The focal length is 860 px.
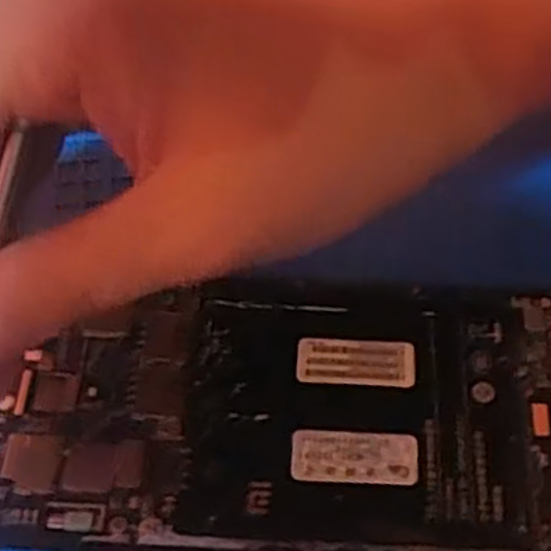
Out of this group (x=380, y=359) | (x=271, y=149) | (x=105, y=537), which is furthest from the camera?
(x=380, y=359)

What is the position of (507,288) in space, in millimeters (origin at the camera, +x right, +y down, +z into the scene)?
(64, 4, 236)

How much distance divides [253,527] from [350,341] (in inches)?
2.13

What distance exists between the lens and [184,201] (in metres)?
0.16

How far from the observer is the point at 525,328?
0.23m

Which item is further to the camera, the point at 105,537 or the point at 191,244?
the point at 105,537

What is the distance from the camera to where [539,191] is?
25.4 cm

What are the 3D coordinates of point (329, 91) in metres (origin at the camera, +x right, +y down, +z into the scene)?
(0.010, -0.033, 0.154)

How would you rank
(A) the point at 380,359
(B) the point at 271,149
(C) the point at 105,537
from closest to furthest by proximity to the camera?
(B) the point at 271,149 → (C) the point at 105,537 → (A) the point at 380,359

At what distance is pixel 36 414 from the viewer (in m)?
0.22

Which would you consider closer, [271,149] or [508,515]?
[271,149]

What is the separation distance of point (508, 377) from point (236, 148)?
108 mm

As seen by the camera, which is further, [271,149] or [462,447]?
[462,447]

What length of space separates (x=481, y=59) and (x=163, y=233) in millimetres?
73

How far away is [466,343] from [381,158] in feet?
0.27

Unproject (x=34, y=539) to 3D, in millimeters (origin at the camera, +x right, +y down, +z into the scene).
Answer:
(-55, 60, 203)

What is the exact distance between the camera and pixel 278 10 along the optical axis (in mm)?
159

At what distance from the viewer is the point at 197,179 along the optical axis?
0.16 metres

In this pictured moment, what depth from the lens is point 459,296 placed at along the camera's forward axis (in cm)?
23.4

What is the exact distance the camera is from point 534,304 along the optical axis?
0.755 ft

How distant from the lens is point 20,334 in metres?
0.17

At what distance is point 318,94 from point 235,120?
0.02 metres

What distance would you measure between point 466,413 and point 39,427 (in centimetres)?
10.5
